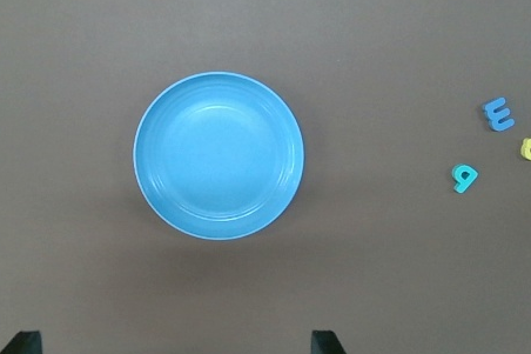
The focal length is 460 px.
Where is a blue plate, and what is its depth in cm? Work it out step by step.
Pixel: (217, 152)
Edges: (134, 155), (303, 155)
Apparent size = 303 - 134 = 169 px
Real size ≈ 19.5 cm
Distance = focal length · real size / apparent size = 460 · 19.5 / 169 = 53.1 cm
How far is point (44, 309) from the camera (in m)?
0.596
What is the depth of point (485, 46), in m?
0.516
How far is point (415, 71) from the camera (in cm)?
52.4
